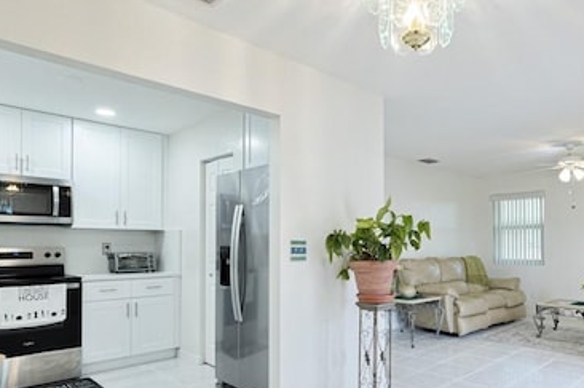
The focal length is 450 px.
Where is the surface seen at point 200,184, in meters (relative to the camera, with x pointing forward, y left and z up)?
(4.87, 0.89, 0.07)

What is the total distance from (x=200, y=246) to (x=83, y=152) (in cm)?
144

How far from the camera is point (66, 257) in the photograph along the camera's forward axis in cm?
500

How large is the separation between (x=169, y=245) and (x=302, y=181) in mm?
2655

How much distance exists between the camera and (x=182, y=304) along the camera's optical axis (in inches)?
200

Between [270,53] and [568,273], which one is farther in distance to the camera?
[568,273]

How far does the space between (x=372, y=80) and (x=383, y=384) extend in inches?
95.1

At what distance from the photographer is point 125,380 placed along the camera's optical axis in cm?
426

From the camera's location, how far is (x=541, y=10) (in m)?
2.30

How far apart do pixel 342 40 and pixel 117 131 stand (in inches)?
124

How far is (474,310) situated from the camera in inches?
216

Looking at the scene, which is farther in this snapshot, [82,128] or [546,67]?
[82,128]

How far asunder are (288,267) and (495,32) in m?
1.96

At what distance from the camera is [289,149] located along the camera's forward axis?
3.16 metres

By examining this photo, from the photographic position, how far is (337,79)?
3458 millimetres

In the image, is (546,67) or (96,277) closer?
(546,67)

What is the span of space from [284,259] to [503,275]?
226 inches

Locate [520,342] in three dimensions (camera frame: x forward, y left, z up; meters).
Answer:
(4.94, -2.81, -1.82)

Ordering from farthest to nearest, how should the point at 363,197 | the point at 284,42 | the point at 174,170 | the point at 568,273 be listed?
the point at 568,273, the point at 174,170, the point at 363,197, the point at 284,42

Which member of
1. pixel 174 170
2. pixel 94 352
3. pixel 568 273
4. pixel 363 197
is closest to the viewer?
pixel 363 197

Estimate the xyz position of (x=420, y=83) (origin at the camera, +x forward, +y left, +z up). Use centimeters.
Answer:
(347, -102, 85)

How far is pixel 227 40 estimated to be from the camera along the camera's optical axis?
2.91 meters

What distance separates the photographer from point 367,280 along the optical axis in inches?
120
